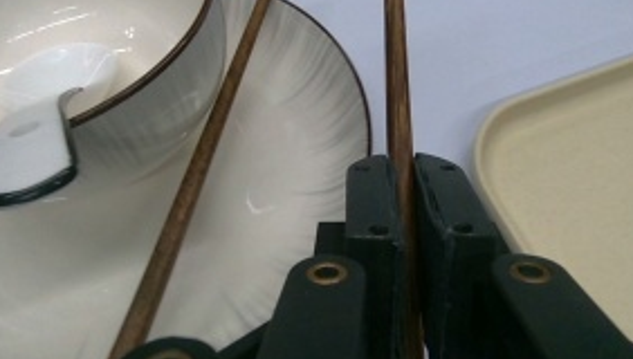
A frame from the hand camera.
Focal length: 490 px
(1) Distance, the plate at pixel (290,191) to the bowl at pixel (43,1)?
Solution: 12 centimetres
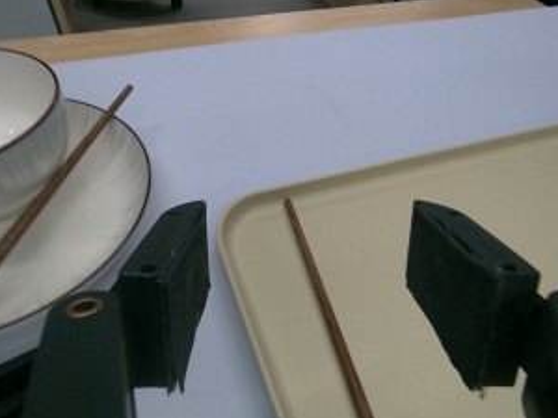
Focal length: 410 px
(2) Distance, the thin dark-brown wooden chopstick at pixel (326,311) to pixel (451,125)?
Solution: 22 centimetres
